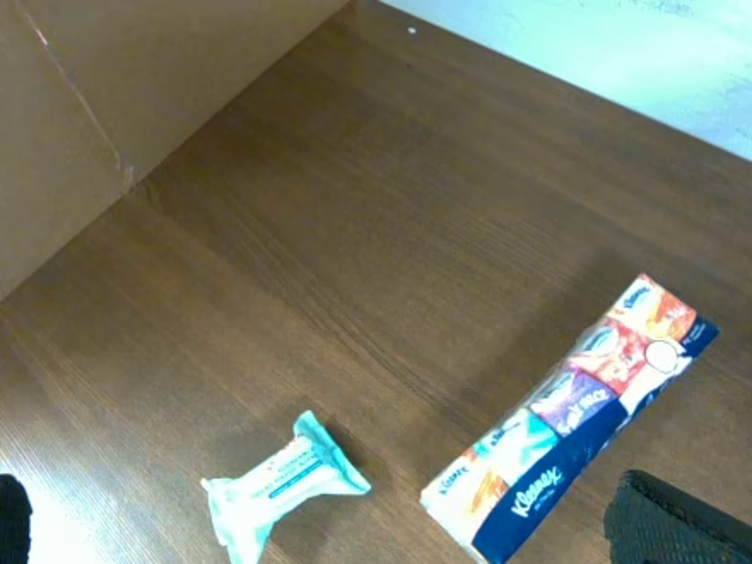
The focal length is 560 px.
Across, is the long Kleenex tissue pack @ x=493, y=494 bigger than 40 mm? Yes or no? Yes
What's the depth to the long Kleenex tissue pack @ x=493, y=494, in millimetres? 402 mm
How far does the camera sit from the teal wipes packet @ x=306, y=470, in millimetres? 437 mm
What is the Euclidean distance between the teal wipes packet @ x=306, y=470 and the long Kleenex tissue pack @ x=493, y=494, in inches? 5.6 in
